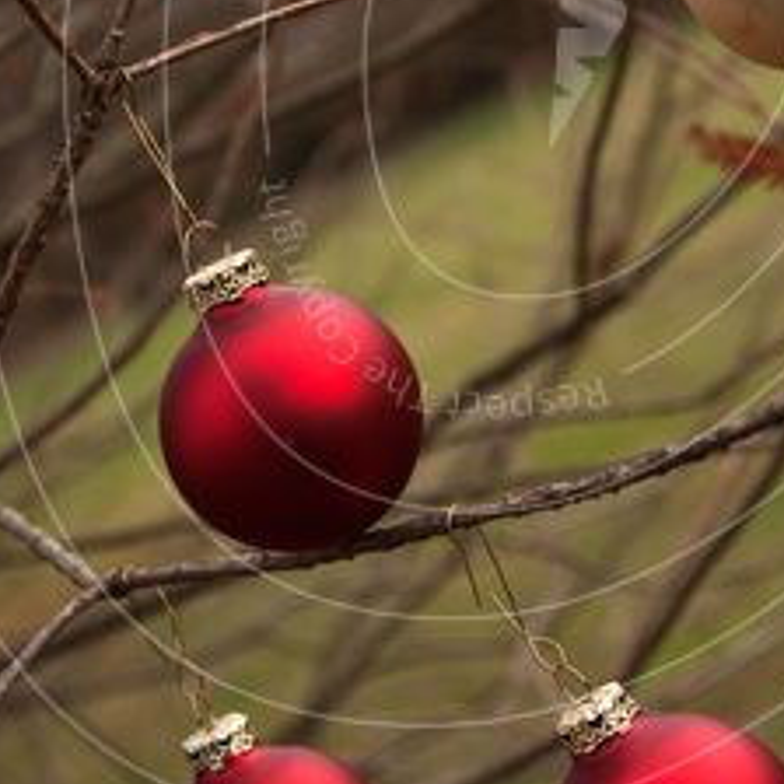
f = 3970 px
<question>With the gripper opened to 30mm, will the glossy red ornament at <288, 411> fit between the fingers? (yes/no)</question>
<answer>no</answer>
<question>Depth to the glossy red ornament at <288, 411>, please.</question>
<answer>approximately 848mm</answer>
